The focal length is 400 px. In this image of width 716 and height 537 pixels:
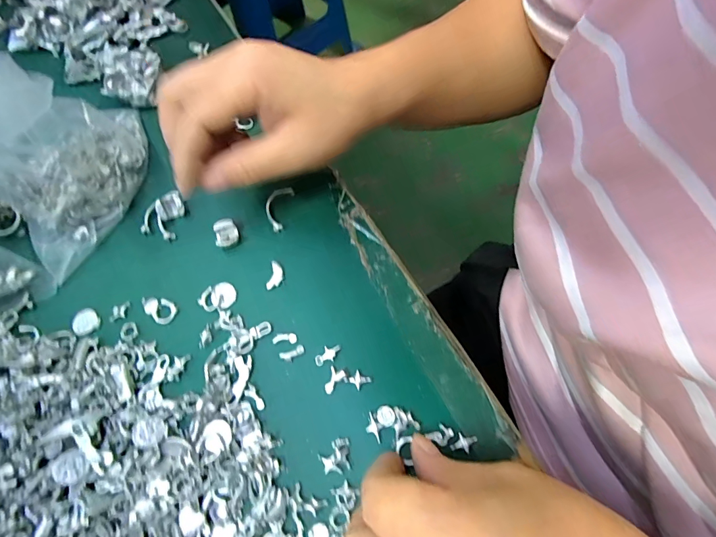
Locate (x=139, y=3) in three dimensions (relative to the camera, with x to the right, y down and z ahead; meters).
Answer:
(-0.195, -0.236, 0.354)

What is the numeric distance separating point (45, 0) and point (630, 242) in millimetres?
480

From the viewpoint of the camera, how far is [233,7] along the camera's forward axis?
47.97 inches

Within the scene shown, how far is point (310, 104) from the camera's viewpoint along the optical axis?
0.20 m

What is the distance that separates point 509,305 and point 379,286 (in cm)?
13.3

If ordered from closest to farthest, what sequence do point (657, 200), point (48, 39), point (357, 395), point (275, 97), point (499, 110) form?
point (657, 200) → point (275, 97) → point (357, 395) → point (499, 110) → point (48, 39)

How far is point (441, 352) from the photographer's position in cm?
22.8

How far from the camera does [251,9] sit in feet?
4.10

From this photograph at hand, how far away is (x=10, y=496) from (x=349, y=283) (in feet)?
0.63

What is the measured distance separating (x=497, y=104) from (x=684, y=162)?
6.16 inches

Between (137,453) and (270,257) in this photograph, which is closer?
(137,453)

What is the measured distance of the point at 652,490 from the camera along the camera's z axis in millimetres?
210

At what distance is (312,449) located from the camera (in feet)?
0.69

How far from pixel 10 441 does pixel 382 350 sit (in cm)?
19.4

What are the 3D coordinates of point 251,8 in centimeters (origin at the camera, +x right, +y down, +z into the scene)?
(-33.5, -81.3, 124.5)

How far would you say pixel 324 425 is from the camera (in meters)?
0.21

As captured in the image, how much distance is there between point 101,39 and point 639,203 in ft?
1.38

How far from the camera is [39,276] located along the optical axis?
25.6 centimetres

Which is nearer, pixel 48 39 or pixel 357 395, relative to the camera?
pixel 357 395

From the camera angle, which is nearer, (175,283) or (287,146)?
(287,146)

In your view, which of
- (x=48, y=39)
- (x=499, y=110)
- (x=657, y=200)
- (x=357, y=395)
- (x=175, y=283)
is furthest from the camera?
(x=48, y=39)

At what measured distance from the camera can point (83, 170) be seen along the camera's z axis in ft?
0.85

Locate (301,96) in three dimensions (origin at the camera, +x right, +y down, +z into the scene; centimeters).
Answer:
(-2.9, -8.8, 20.2)
